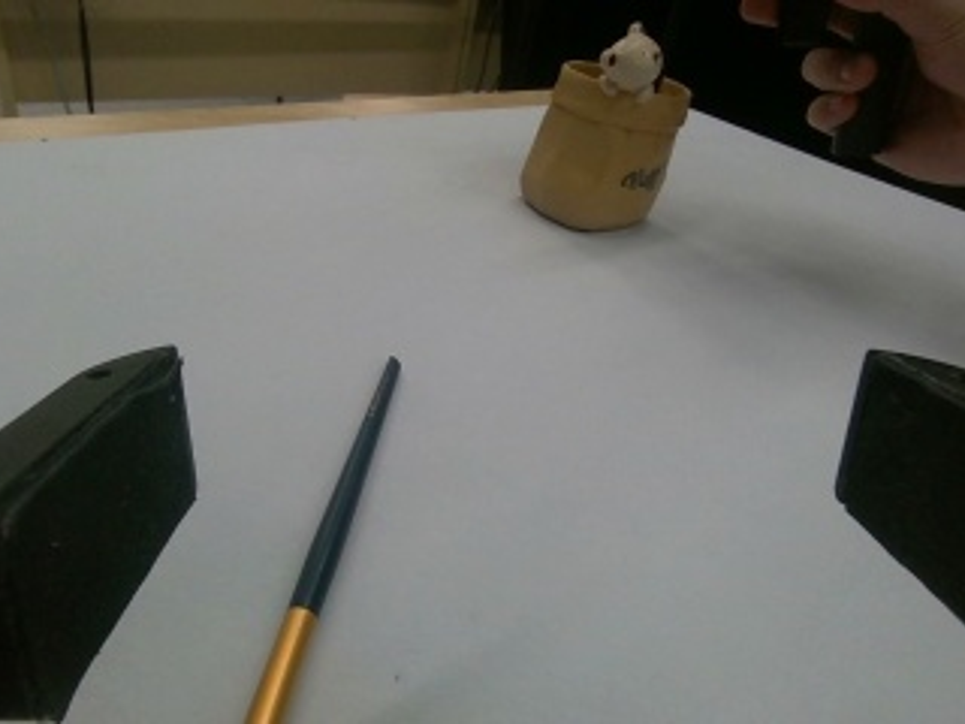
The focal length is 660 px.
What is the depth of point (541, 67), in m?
1.534
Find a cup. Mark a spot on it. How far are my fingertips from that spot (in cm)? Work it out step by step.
Where the fingertips would meet: pixel (503, 373), depth: about 11.2 cm
Cup: pixel (598, 158), depth: about 34.8 cm
Forward = object depth - fingertip depth = 34.8 - 11.2 = 23.6 cm
Right of the fingertips: about 7.1 cm
Down from the fingertips: about -11.0 cm
Straight-line distance = sqrt(forward^2 + right^2 + down^2) = sqrt(23.6^2 + 7.1^2 + (-11.0)^2) = 27.0 cm
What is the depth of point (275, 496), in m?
0.181
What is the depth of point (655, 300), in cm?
32.0
